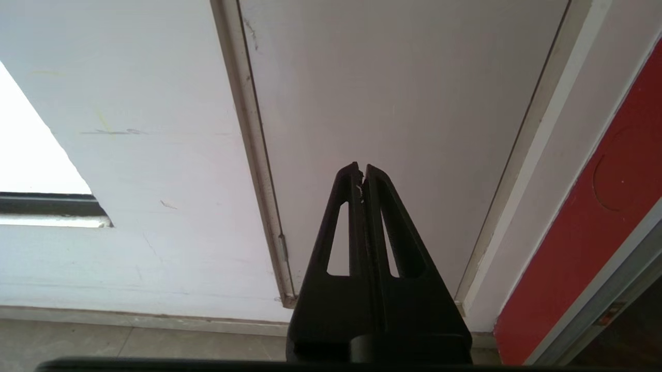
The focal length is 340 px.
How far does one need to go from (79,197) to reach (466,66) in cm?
100.1

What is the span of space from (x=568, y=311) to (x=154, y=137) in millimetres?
899

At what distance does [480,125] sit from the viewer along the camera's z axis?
2.084ft

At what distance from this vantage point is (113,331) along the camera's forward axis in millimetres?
1217

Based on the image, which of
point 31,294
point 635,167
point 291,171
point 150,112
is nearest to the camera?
point 635,167

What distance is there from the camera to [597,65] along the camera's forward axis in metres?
0.517

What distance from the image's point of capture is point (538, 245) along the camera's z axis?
0.783 meters

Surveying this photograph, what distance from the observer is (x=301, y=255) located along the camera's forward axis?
0.937m

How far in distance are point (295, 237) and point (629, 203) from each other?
2.228ft

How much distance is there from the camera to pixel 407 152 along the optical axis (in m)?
0.688

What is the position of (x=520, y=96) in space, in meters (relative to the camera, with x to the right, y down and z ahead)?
(0.332, -0.166, 0.592)

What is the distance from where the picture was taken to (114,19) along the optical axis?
0.533 metres

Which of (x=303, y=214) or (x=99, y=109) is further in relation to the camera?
(x=303, y=214)

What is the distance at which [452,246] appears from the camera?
86.7cm

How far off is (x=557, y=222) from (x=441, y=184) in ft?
0.840

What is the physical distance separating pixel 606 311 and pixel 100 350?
57.72 inches

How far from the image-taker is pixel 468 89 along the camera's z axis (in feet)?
1.939

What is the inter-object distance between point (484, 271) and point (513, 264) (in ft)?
0.241

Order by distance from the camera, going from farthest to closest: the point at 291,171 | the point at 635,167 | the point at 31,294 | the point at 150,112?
1. the point at 31,294
2. the point at 291,171
3. the point at 150,112
4. the point at 635,167

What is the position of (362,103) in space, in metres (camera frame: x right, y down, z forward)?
(0.056, -0.162, 0.622)

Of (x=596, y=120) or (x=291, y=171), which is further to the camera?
(x=291, y=171)

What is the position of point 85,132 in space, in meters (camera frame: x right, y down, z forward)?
(-0.500, -0.119, 0.680)
